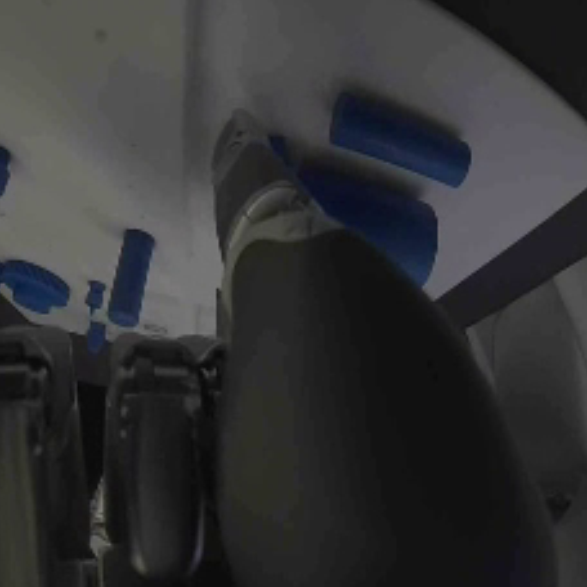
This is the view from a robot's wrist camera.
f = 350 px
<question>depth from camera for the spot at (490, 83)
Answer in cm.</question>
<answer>Depth: 10 cm.</answer>
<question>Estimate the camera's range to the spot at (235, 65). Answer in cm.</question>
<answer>About 11 cm.</answer>
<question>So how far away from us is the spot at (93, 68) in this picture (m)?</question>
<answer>0.09 m or so.</answer>
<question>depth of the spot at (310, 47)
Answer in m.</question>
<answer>Somewhere near 0.10 m.</answer>
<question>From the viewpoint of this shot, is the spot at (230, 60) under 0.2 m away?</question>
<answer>yes</answer>
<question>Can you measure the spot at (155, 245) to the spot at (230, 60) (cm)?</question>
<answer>Best guess: 10 cm.</answer>
